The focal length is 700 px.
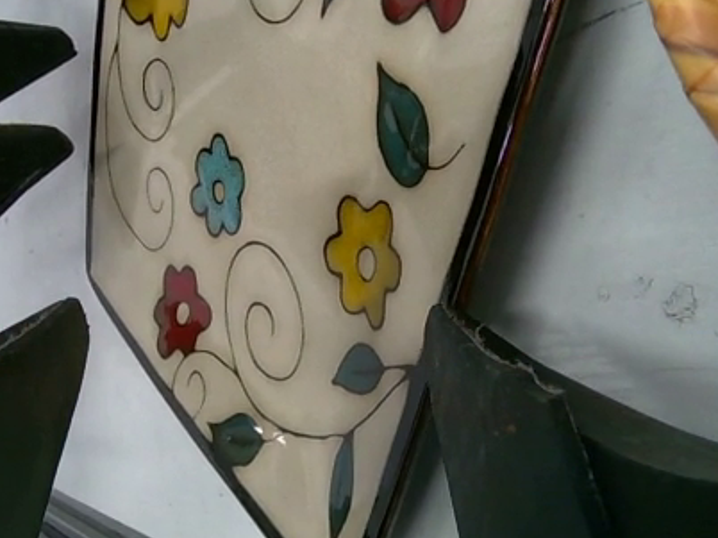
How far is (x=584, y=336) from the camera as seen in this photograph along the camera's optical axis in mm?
150

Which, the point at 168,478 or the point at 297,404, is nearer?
the point at 297,404

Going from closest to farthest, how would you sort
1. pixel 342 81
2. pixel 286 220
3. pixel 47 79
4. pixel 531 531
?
1. pixel 531 531
2. pixel 342 81
3. pixel 286 220
4. pixel 47 79

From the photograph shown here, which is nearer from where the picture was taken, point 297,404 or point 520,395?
point 520,395

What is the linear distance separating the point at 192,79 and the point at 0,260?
394 millimetres

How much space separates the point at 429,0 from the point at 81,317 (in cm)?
10.2

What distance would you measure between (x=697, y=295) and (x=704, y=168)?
0.074ft

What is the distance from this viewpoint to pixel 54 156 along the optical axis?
10.33 inches

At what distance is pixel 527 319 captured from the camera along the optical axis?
16.0cm

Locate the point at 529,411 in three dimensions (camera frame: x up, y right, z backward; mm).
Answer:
(-18, 22, -94)

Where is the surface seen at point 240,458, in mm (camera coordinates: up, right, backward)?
(-65, -41, -239)

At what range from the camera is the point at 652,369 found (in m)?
0.140

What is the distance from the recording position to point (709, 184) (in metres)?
0.127

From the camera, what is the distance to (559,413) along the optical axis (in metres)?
0.091

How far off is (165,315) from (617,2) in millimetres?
204

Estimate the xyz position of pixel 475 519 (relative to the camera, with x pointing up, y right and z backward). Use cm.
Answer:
(-4.1, 1.9, -11.9)

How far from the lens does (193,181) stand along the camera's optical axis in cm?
25.3

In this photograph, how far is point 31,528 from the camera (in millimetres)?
114

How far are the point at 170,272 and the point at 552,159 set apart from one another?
17.4 centimetres

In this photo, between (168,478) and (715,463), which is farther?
(168,478)

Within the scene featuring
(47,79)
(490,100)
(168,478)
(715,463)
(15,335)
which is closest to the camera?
(715,463)

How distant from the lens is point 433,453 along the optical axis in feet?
0.621

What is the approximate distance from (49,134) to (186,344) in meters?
0.096
